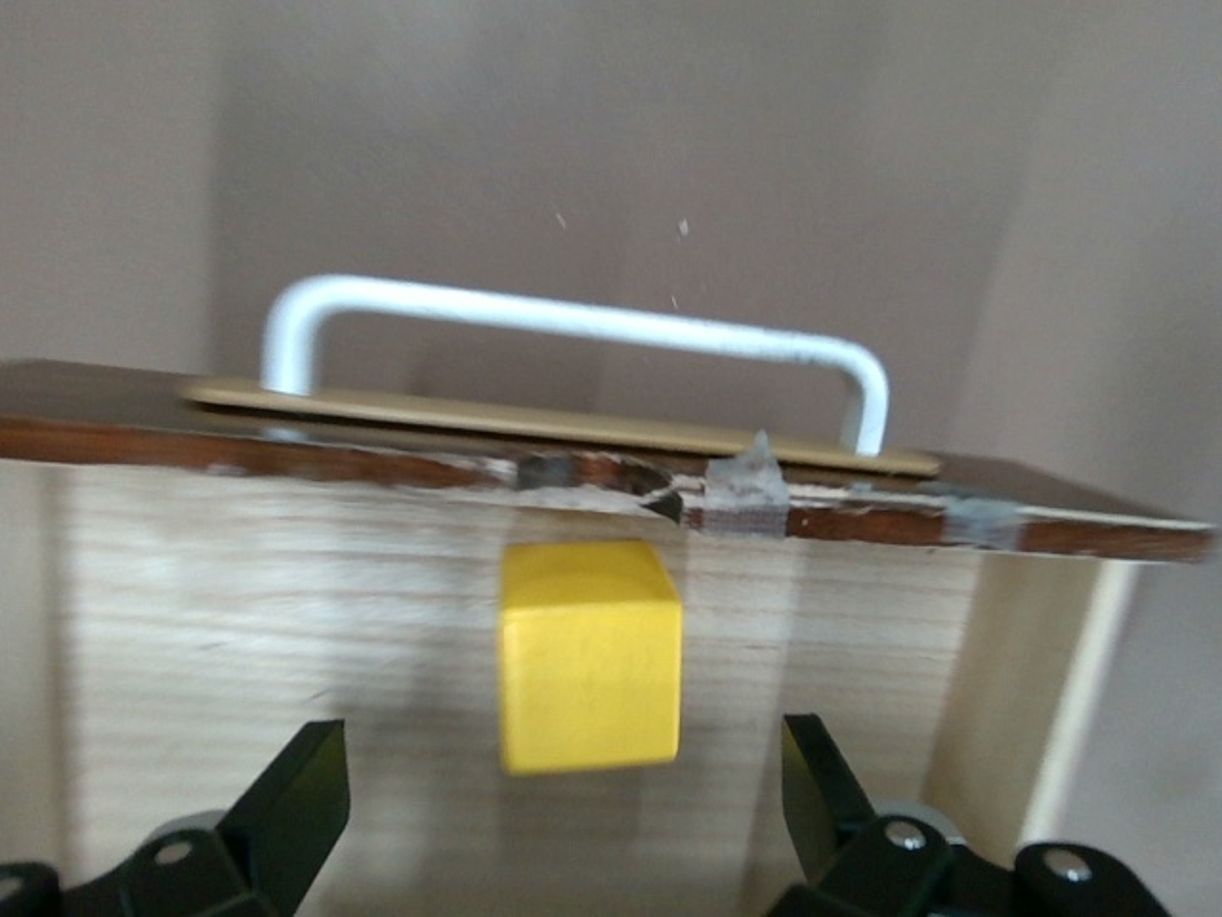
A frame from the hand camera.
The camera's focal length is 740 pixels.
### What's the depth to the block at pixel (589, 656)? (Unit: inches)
approx. 7.3 in

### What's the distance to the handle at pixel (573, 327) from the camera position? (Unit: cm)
approx. 19.6 cm

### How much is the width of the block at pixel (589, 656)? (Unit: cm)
approx. 4.7 cm

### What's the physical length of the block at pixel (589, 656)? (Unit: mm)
approx. 67 mm

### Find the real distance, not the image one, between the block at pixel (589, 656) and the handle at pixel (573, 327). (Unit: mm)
approx. 85 mm

